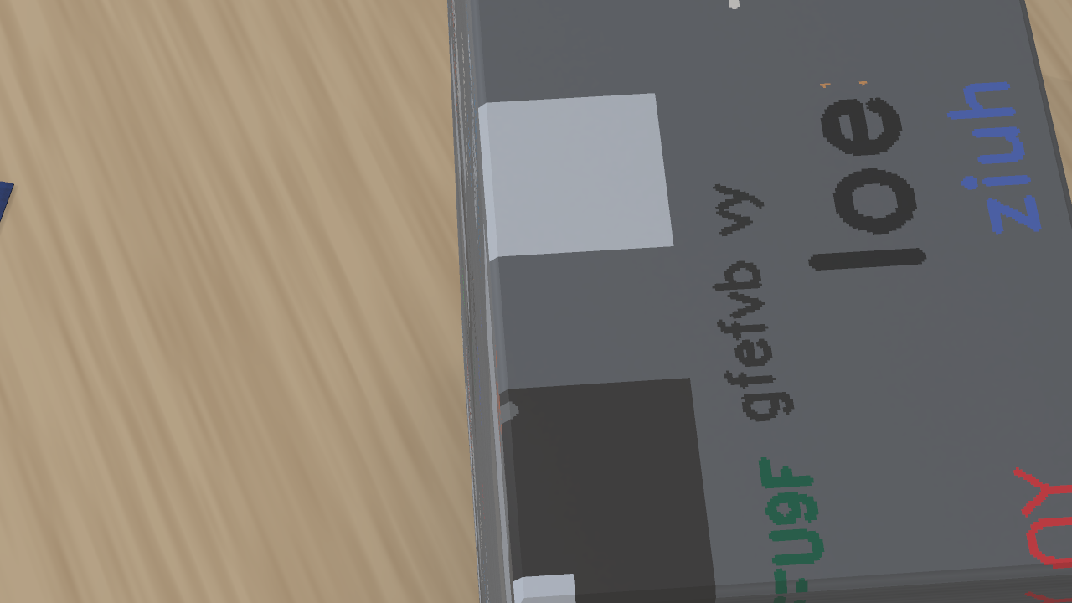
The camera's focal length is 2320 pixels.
**Question:** The surface at (745,188) and the surface at (236,424): which is further from the camera?
**Answer:** The surface at (236,424)

**Question:** What distance is the surface at (806,150) from the camera at? No need to be exact.
**Answer:** 217 millimetres

**Question:** Distance, the surface at (1019,198) to the surface at (1045,48)? No need to be exact.
**Answer:** 400 millimetres

**Question:** Which one is closer up, the surface at (13,2) or the surface at (1019,198)?
**Answer:** The surface at (1019,198)

**Question:** How far apart, point to point, are the surface at (13,2) and the surface at (236,424)? No need to be exact.
**Answer:** 141 millimetres

**Question:** does the camera sit more than 300 millimetres from the surface at (1045,48)
**Answer:** Yep

**Question:** Kindly provide the distance between the surface at (745,188) and the surface at (806,150). No need to be exact.
**Answer:** 7 millimetres

**Question:** Where along the depth axis is the surface at (269,110), counting from the camera? No need to be exact.
**Answer:** 590 millimetres

